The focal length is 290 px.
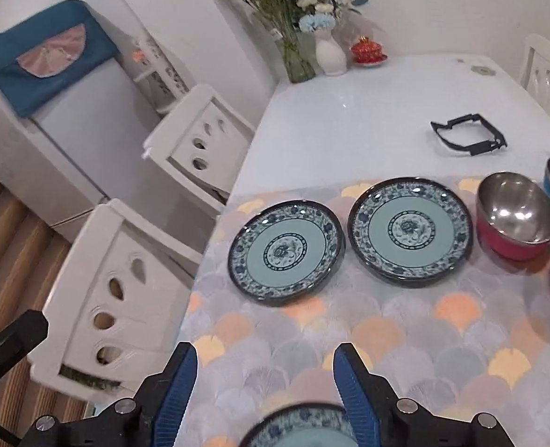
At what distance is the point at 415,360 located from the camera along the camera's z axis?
25.7 centimetres

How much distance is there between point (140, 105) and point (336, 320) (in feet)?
3.82

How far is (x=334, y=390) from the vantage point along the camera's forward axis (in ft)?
0.88

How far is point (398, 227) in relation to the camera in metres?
0.37

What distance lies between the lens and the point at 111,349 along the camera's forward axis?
1.394 ft

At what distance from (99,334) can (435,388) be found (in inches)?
19.89

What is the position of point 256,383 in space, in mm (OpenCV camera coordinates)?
(-21, 189, 305)

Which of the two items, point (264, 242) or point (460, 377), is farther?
point (264, 242)

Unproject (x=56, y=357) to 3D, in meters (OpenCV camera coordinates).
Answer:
(-0.348, 0.195, 0.320)

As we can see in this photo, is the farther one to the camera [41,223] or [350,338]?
[41,223]

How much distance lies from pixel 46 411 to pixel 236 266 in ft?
4.85

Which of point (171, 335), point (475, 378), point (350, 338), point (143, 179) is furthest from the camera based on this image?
point (143, 179)

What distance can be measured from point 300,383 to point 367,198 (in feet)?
0.90

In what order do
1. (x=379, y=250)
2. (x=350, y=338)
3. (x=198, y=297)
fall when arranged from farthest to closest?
(x=198, y=297) > (x=379, y=250) > (x=350, y=338)

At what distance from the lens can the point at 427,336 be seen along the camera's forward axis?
26.8 centimetres

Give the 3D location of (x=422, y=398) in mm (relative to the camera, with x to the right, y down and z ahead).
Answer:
(156, 170, 226)

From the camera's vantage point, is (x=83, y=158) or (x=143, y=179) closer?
(x=83, y=158)

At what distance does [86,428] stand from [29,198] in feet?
4.34

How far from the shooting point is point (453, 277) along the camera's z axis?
0.30m

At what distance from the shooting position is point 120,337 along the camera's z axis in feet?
1.42

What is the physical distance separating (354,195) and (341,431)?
1.108ft

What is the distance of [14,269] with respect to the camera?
37.68 inches

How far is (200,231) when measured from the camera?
1.37 m
